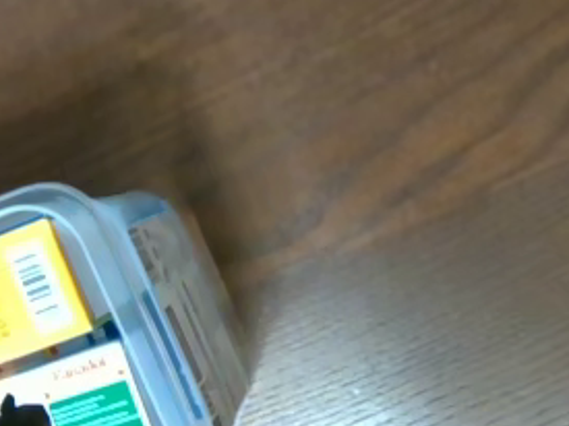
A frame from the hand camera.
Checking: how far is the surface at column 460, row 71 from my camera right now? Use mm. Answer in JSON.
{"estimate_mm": 283}
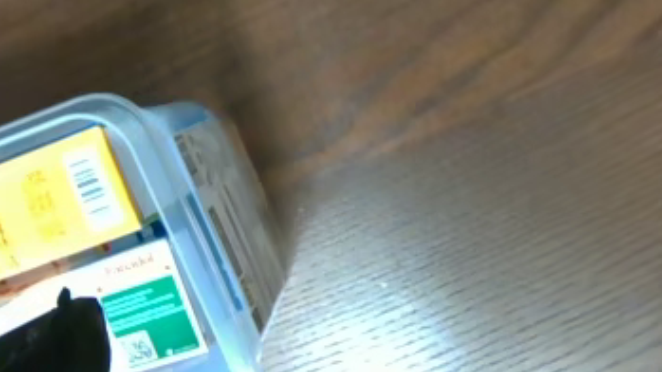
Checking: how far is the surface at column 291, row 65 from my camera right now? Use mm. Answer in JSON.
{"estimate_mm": 297}
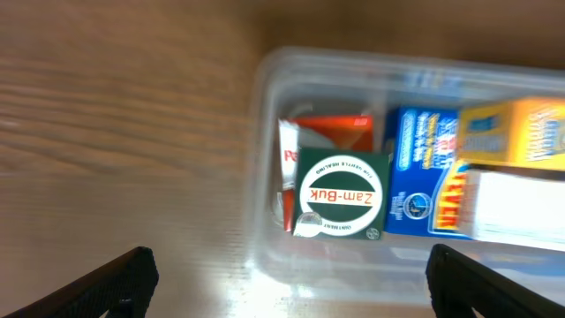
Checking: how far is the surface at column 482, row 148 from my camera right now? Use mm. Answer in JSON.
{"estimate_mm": 206}
